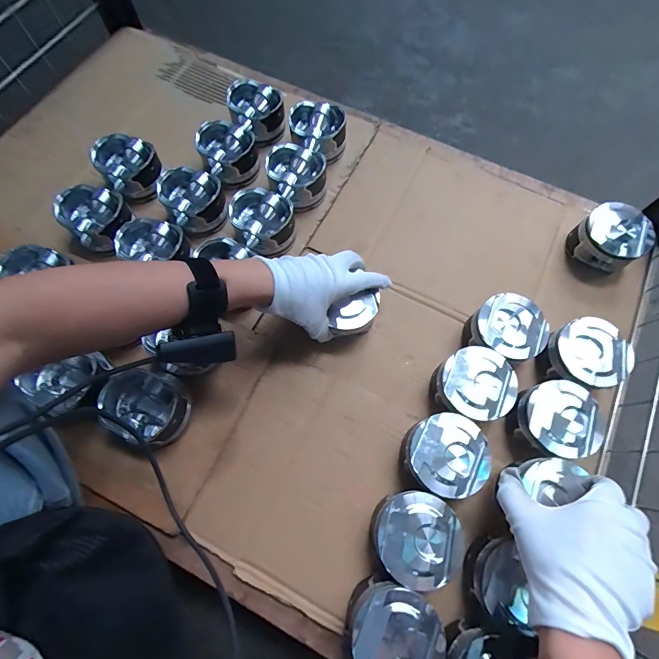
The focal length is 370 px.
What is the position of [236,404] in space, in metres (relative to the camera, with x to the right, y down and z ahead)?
(-0.111, 0.090, 0.444)

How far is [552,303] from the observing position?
0.51m

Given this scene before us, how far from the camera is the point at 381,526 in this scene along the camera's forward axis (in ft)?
1.21

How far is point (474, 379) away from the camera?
420mm

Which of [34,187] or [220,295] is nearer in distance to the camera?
[220,295]

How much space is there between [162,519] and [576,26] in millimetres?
1407

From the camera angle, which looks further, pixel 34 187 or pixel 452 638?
pixel 34 187

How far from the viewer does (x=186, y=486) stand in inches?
16.20

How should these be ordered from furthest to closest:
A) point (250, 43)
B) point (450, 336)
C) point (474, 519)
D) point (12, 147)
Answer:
point (250, 43), point (12, 147), point (450, 336), point (474, 519)

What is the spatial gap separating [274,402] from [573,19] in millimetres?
1251

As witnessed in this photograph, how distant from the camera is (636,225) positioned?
0.49m

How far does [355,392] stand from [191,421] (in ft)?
0.65

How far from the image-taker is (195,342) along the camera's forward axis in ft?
1.14

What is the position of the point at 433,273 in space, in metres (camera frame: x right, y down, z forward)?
(0.143, -0.078, 0.511)

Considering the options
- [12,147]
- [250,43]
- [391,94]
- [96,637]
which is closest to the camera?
[96,637]

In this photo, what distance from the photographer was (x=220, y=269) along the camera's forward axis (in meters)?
0.35

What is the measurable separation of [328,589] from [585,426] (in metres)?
0.33

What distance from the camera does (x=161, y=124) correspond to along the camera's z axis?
0.64 m

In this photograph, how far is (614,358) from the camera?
0.43m

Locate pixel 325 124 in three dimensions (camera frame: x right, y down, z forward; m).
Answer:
(-0.007, -0.323, 0.580)

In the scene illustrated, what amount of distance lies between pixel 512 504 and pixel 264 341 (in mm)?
323

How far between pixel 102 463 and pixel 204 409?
12.6cm
